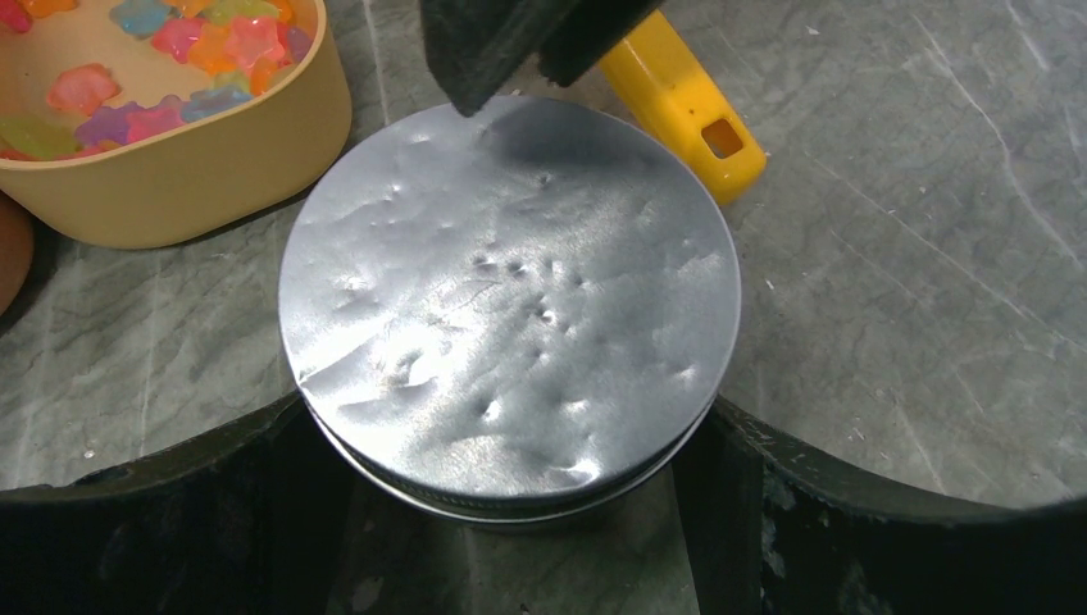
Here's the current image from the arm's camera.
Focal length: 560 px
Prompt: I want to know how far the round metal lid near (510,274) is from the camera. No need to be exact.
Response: 10 centimeters

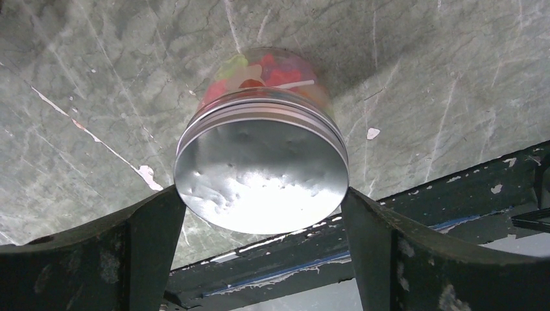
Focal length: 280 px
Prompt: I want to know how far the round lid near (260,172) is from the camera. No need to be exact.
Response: 12 centimeters

